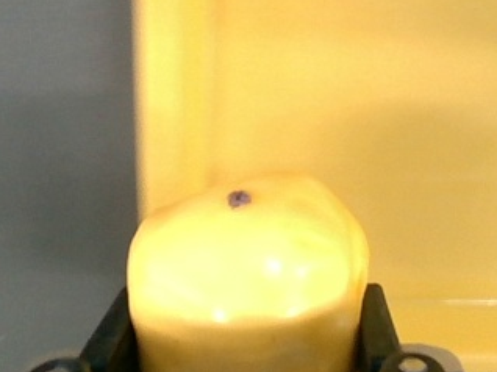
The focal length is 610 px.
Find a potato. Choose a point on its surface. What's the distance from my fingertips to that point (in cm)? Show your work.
Where the fingertips would meet: at (252, 342), depth: about 16.4 cm
Potato: at (249, 302), depth: about 12.9 cm
Forward = object depth - fingertip depth = 12.9 - 16.4 = -3.5 cm
Right of the fingertips: about 0.1 cm
Down from the fingertips: about -2.2 cm
Distance = sqrt(forward^2 + right^2 + down^2) = sqrt((-3.5)^2 + 0.1^2 + (-2.2)^2) = 4.1 cm
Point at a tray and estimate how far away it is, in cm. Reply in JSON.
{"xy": [472, 30], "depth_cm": 26.3}
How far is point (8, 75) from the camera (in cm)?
25.9
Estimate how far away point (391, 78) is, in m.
0.269
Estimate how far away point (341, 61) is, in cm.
26.4
